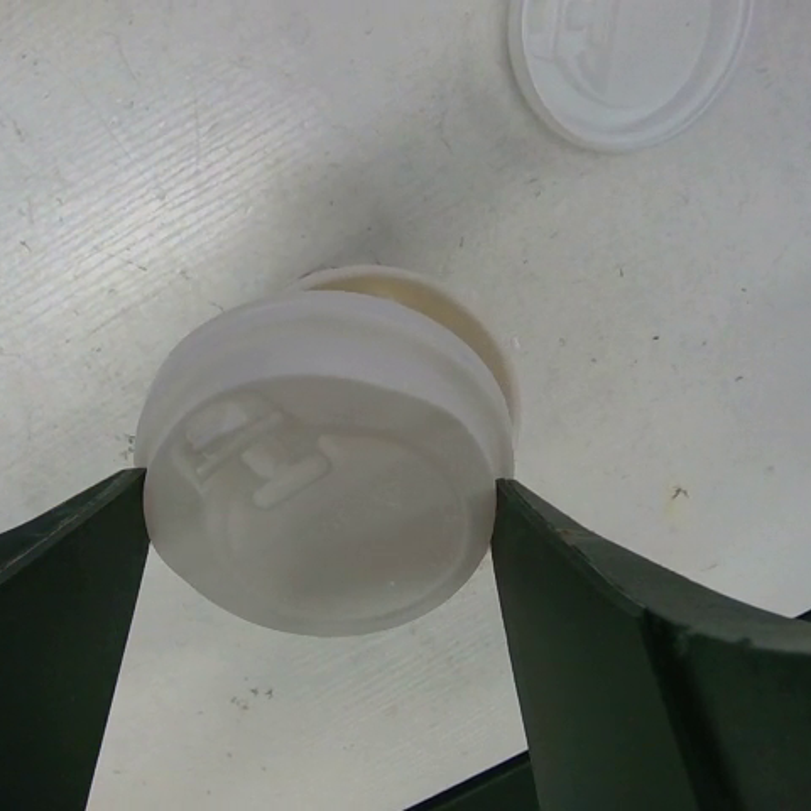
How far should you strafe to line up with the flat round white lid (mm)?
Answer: Right: 112 mm.
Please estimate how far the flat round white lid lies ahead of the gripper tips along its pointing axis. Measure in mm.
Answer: 181 mm.
